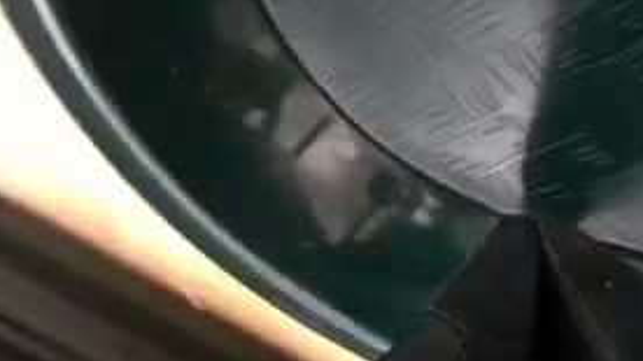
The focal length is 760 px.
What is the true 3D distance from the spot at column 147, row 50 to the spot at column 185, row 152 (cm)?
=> Just about 1.5 cm.
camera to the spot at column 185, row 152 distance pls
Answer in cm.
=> It's about 11.4 cm away.
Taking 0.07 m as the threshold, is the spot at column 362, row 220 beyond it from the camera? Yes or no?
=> yes
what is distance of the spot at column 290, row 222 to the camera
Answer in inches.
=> 4.6 in or so.
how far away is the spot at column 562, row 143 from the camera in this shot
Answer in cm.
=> Somewhere near 9.8 cm.
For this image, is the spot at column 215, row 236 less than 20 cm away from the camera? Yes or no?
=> yes
